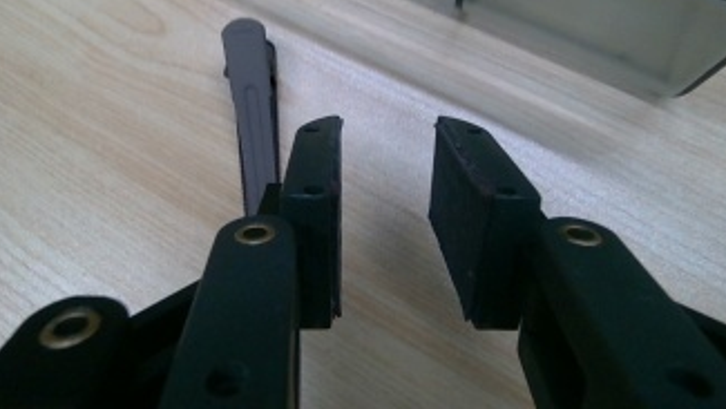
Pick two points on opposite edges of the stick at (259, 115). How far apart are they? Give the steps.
True size ≈ 1.1 cm
Opposite edges: (236, 117), (276, 115)
Apparent size = sqrt((276 - 236)^2 + (117 - 115)^2) = 40 px
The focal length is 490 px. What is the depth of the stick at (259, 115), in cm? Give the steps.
Distance from the camera = focal length * true size / apparent size = 490 * 1.1 / 40 = 13.5 cm
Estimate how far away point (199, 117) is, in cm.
13.9
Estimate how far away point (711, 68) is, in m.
0.13
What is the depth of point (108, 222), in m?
0.13
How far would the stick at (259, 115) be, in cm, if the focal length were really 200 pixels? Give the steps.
Distance from the camera = focal length * true size / apparent size = 200 * 1.1 / 40 = 5.5 cm
